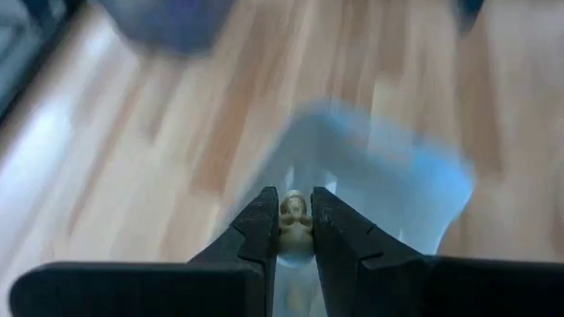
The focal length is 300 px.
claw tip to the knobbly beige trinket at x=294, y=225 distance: 1.4 centimeters
